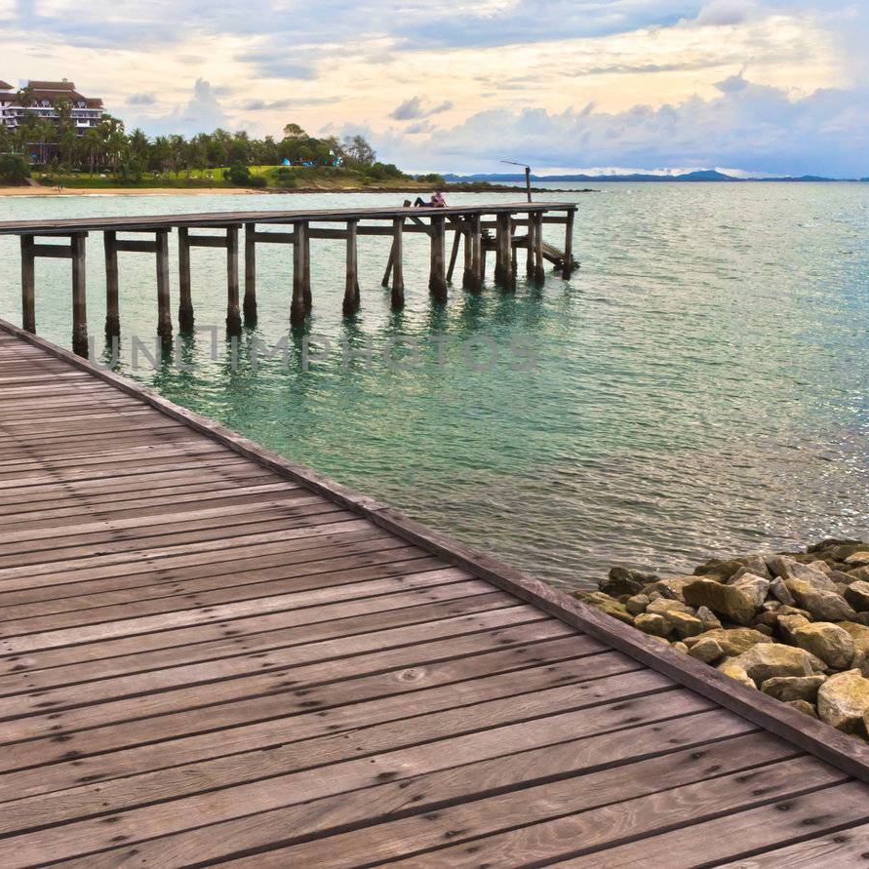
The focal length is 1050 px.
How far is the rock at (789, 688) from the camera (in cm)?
548.0
